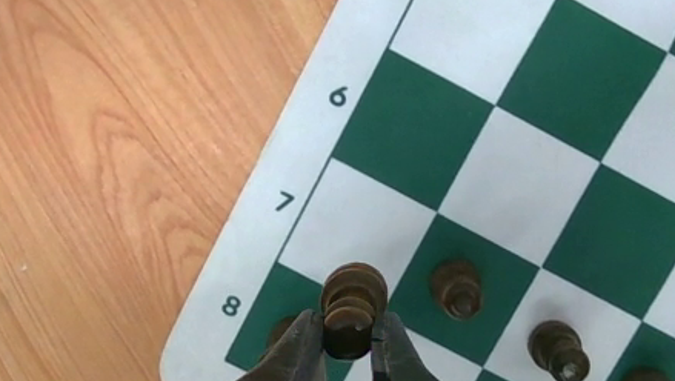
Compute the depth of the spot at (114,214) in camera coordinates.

21.4 cm

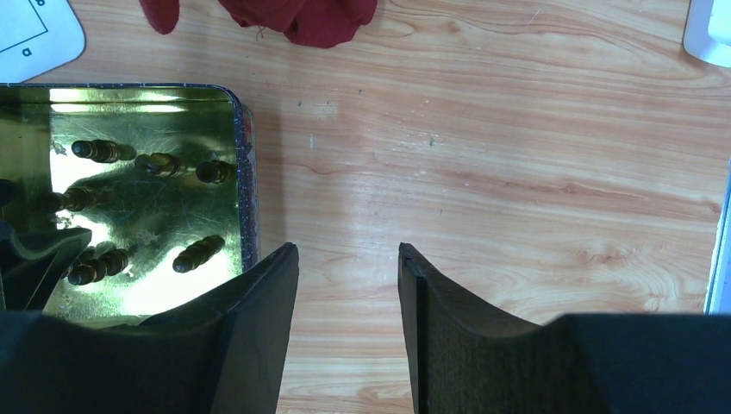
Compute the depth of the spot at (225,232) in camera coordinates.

27.0 cm

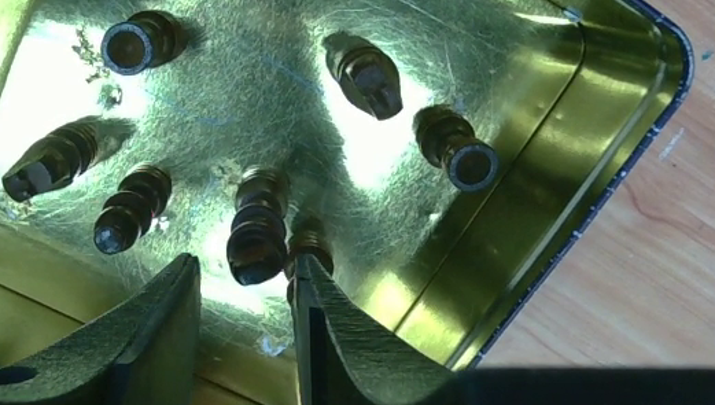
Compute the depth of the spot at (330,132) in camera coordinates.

18.9 cm

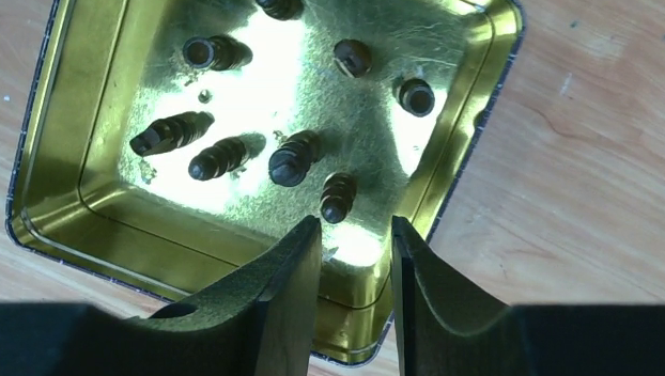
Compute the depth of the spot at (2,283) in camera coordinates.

27.7 cm

